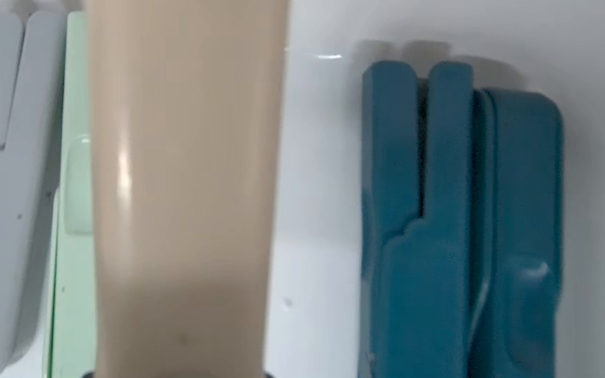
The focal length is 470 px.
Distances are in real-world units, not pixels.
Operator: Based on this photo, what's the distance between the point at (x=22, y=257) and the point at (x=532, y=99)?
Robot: roughly 20cm
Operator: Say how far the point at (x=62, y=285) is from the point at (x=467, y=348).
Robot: Best guess: 15cm.
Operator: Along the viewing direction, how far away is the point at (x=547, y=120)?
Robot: Maybe 20cm.
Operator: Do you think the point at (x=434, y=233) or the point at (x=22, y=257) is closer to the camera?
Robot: Should be the point at (x=22, y=257).
